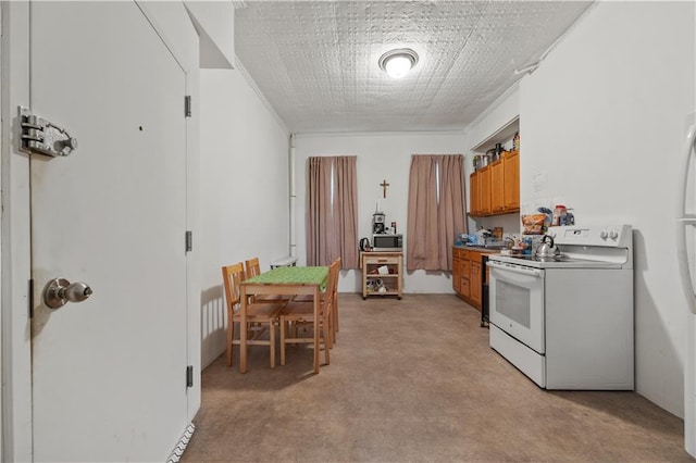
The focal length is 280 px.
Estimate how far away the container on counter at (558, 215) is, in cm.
257.0
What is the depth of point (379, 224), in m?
4.914
